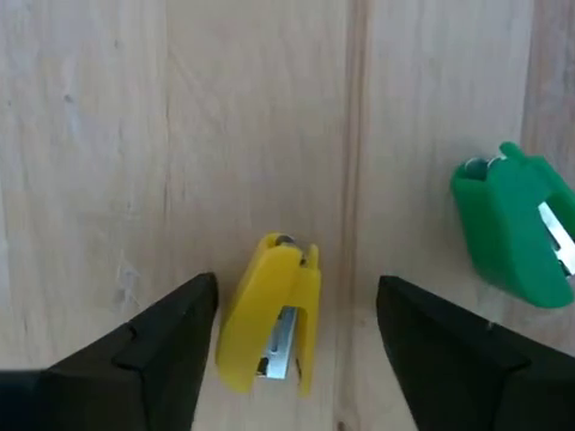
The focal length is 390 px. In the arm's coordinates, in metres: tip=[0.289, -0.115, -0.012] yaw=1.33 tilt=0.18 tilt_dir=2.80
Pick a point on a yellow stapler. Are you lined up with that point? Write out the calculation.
Yellow stapler: at (273, 314)
Going straight down, the gripper lands at: (290, 287)
Error right in the image ≈ -0.006 m
Error up in the image ≈ 0.000 m
Image right, in the arm's axes = (cos(yaw), sin(yaw)) = (cos(1.33), sin(1.33)) = (0.238, 0.971)
Image up, in the arm's axes = (-sin(yaw), cos(yaw)) = (-0.971, 0.238)
Move = error right × image right + error up × image up = -0.006 × (0.238, 0.971) + 0.000 × (-0.971, 0.238) = (-0.001, -0.006) m
New position = tip + move = (0.289, -0.115) + (-0.001, -0.006) = (0.288, -0.121) m
Distance to move = √((-0.001)² + (-0.006)²) = 0.006 m
Lined up (within 0.02 m)? 0.006 < 0.02, so yes
